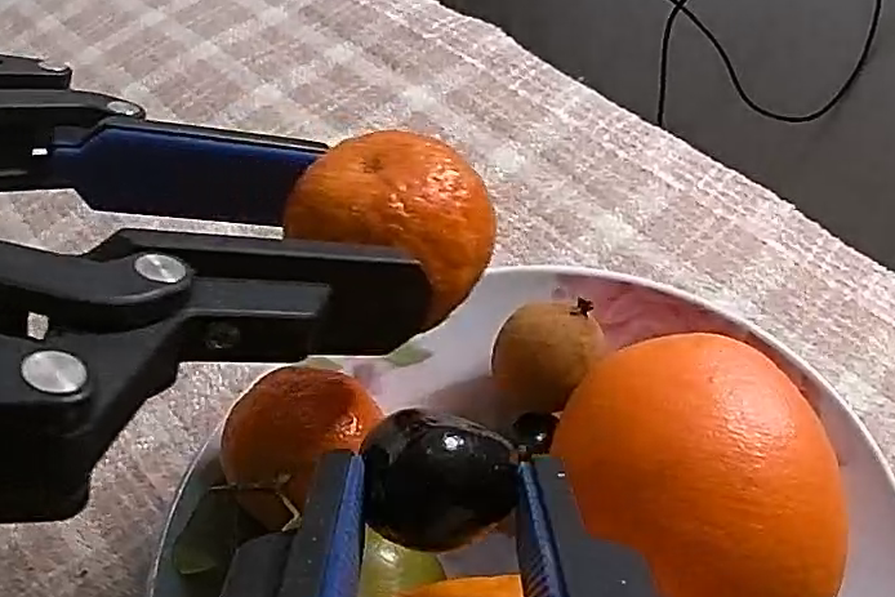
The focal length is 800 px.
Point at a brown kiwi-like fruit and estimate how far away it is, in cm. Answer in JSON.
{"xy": [551, 342], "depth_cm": 18.7}
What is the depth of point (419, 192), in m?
0.139
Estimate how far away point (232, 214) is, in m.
0.156
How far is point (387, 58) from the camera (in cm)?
33.2
